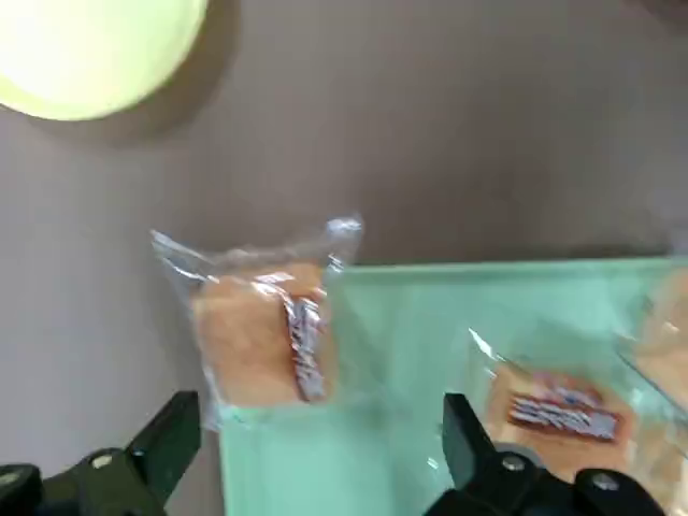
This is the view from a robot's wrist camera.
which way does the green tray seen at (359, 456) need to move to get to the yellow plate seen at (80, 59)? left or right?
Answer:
left
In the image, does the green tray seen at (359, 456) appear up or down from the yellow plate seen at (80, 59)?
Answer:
down
